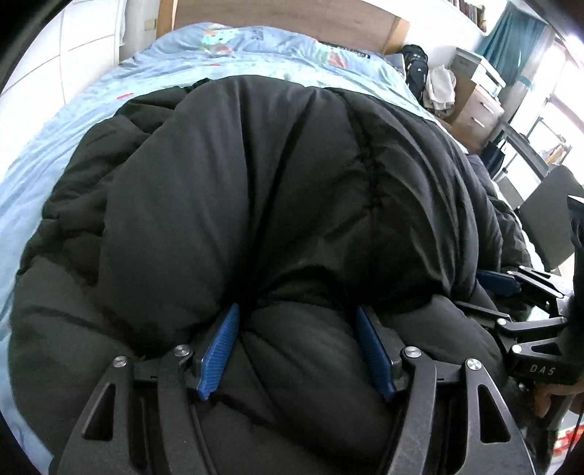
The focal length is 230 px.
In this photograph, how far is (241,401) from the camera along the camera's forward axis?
0.218 feet

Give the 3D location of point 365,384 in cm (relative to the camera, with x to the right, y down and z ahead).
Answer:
(2.6, 5.0, 6.8)

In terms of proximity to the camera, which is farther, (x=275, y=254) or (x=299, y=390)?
(x=275, y=254)

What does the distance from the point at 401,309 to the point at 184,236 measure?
0.359 feet

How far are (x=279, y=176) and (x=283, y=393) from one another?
0.101 metres

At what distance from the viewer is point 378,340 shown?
0.079 metres

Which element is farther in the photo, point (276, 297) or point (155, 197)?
point (276, 297)

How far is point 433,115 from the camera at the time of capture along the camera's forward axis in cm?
109.2

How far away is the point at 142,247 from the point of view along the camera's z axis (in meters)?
0.079

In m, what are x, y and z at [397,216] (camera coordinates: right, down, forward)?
(0.051, -0.016, 0.102)

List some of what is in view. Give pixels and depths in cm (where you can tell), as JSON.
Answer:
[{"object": "black padded coat", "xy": [256, 189], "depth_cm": 10.9}, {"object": "wooden headboard", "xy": [292, 15]}, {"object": "light blue sheet", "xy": [54, 154]}]

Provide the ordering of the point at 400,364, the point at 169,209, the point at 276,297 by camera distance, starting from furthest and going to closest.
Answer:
the point at 276,297 > the point at 169,209 > the point at 400,364

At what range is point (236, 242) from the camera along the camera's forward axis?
0.106m

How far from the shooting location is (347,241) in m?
0.105

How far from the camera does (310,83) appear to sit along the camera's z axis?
468 millimetres

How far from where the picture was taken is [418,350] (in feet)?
0.229

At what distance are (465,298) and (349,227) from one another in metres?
0.116
